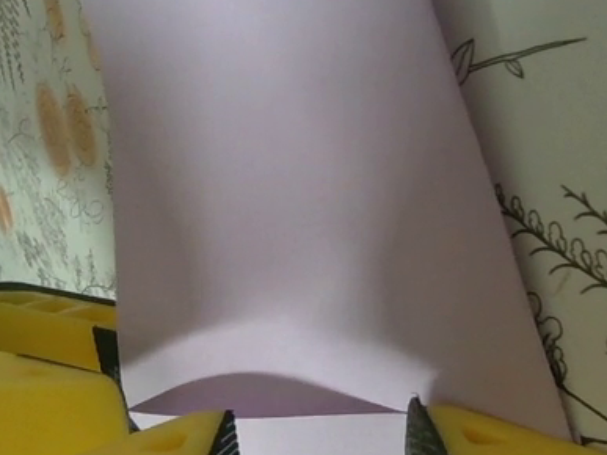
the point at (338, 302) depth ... 0.100 metres.
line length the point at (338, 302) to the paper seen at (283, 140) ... 0.028 metres.
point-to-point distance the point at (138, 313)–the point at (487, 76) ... 0.094 metres.
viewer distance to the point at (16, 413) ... 0.100 metres.
